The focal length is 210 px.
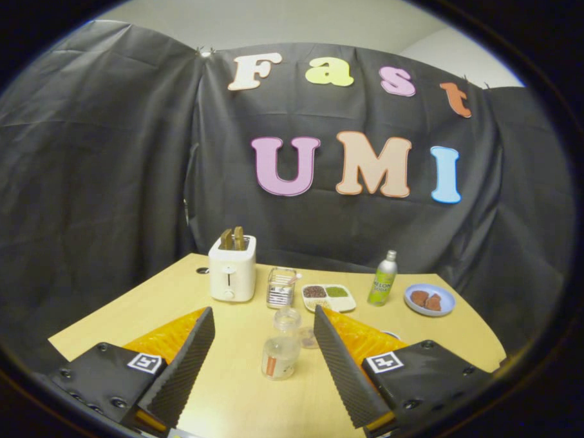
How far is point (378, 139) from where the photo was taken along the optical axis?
0.85 meters

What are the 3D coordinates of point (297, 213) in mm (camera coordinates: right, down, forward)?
(26, -28, 939)

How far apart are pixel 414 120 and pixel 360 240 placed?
0.75 metres

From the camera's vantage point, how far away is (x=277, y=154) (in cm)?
91.1

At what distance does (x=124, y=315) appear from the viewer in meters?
0.36

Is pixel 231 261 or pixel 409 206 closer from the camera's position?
pixel 231 261

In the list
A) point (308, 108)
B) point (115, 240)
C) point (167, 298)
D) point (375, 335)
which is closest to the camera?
point (375, 335)

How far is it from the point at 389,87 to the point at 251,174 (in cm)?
91.9

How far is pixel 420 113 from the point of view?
2.656 feet

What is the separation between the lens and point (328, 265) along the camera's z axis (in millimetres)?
946

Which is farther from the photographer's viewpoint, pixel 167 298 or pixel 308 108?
pixel 308 108

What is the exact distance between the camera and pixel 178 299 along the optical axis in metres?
0.50

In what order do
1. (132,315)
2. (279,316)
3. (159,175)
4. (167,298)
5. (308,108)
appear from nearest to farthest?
(279,316)
(132,315)
(167,298)
(159,175)
(308,108)

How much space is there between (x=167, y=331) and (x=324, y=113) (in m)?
1.02

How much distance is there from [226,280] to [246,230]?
48.7 cm

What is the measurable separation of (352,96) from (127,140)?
1.02 metres

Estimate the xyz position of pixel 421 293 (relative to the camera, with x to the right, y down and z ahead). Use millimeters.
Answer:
(456, 284, 587)

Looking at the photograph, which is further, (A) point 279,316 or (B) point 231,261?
(B) point 231,261

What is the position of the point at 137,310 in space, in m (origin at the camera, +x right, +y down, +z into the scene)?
(-0.413, 0.282, 0.405)

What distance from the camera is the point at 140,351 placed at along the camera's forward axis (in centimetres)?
6.1

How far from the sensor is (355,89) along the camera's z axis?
824 millimetres

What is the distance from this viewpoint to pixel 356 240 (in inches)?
36.17

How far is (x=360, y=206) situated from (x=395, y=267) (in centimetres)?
42.8
